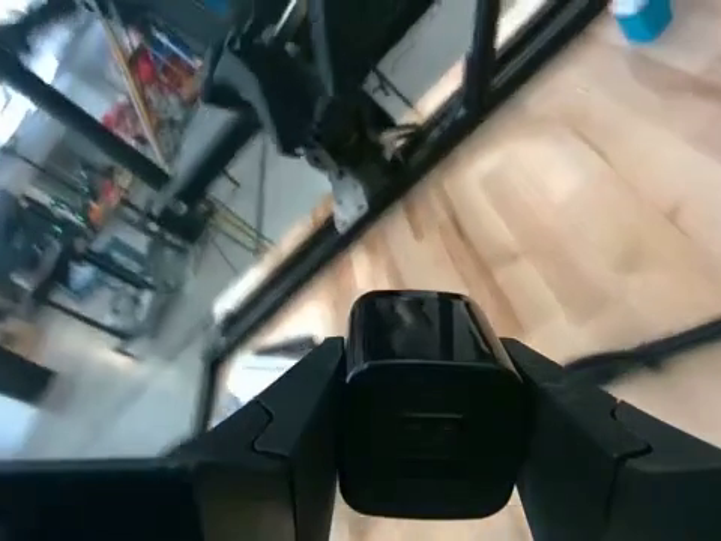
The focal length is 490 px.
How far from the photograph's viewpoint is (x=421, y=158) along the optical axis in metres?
0.56

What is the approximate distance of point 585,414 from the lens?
0.223 feet

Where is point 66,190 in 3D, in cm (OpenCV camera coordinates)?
(-197.3, -54.1, 332.2)

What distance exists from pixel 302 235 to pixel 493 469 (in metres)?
0.62

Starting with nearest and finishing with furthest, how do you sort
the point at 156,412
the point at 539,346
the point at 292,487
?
1. the point at 292,487
2. the point at 539,346
3. the point at 156,412

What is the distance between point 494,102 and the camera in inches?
20.89

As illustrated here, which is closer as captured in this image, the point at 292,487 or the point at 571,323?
the point at 292,487

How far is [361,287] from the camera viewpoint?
53.1 centimetres

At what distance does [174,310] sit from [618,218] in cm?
340.9

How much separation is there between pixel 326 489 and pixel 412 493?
17mm

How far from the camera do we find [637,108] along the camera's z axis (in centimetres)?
38.8

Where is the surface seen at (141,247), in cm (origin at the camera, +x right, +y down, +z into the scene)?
(-160.1, -17.1, 361.8)

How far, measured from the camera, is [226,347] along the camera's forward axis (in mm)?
680

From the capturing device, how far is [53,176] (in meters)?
3.27

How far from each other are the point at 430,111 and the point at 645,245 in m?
0.36

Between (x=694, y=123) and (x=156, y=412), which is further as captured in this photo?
(x=156, y=412)

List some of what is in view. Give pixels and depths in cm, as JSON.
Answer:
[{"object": "black block", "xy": [413, 406], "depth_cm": 8.0}]

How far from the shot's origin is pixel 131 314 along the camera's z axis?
368.2 cm
